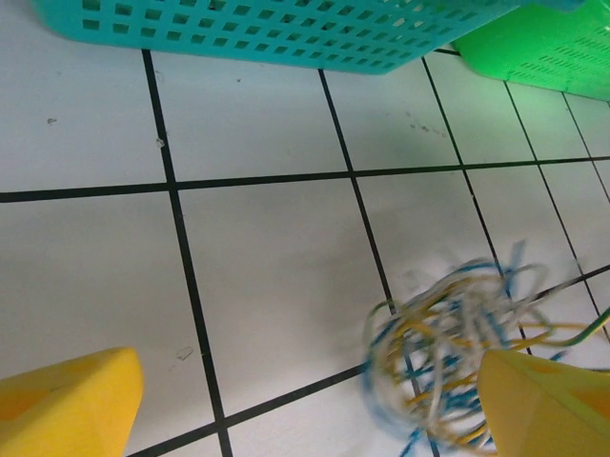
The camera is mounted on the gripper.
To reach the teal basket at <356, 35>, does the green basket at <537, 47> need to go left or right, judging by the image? Left
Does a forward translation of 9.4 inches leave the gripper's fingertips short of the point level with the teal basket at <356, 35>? No
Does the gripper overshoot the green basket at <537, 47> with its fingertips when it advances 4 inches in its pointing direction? No
